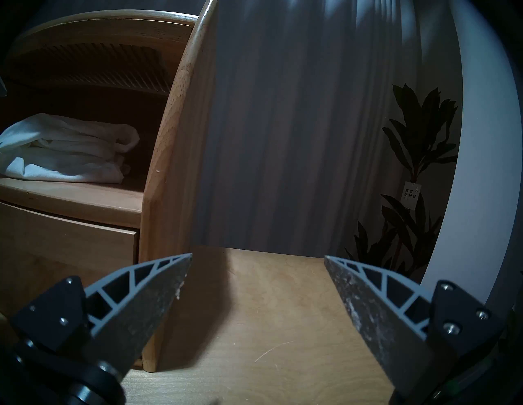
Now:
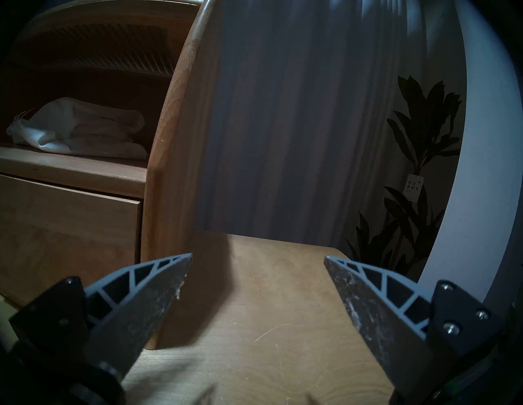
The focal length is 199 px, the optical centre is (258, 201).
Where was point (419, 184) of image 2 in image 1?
[416, 192]
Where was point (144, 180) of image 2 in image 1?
[140, 210]
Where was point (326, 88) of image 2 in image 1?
[322, 99]
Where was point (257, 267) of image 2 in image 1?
[256, 283]
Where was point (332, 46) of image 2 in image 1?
[327, 56]
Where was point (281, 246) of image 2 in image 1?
[280, 259]
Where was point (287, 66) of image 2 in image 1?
[283, 77]
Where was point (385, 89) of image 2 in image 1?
[380, 98]
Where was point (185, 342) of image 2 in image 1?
[185, 364]
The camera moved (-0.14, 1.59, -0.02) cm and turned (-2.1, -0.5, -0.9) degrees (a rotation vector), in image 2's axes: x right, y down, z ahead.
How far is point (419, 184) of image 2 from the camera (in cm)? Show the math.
In image 1: (416, 192)
Lens distortion: too large to triangulate
Depth ≈ 86.8 cm
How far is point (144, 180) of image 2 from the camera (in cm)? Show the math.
In image 1: (140, 210)
Lens distortion: too large to triangulate
Depth ≈ 14.3 cm
